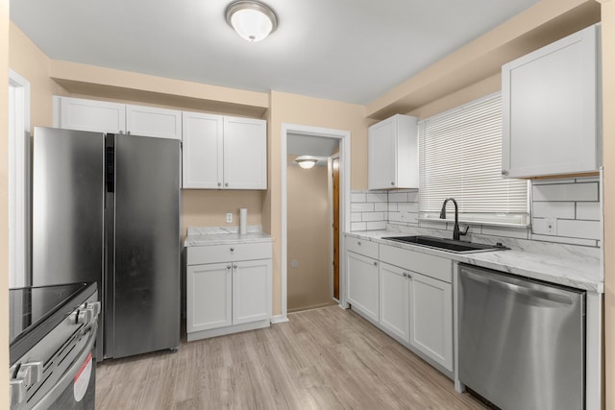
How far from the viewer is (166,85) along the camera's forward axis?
265 cm

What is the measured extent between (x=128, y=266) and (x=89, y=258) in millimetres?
257

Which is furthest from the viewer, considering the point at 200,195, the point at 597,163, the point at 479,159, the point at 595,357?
the point at 200,195

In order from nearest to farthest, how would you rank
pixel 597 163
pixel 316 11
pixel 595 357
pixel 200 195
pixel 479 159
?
pixel 595 357 → pixel 597 163 → pixel 316 11 → pixel 479 159 → pixel 200 195

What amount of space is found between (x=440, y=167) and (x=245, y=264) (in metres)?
2.17

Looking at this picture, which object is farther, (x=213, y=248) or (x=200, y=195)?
(x=200, y=195)

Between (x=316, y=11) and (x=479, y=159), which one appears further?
(x=479, y=159)

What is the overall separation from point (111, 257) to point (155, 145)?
0.94m

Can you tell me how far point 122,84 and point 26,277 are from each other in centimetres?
175

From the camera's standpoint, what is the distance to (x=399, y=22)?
1.87 meters

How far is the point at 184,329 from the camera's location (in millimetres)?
2707

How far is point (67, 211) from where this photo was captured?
6.63 feet

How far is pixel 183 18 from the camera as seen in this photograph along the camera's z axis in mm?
1822

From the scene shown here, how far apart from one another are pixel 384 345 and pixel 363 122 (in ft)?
8.11

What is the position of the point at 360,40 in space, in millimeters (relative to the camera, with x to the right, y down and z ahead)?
(403, -1240, 2078)

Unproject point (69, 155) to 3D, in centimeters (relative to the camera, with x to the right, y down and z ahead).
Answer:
(-176, -37, 204)

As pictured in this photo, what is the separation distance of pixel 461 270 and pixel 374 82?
76.7 inches

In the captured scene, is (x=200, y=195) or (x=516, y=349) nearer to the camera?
(x=516, y=349)

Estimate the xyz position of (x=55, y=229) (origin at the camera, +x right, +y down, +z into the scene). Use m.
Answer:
(-1.83, 0.17, 1.99)

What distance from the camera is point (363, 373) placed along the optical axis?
6.73 ft

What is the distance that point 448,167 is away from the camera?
269cm

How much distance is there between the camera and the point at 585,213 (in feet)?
5.50

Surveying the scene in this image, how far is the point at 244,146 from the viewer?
2.94 metres
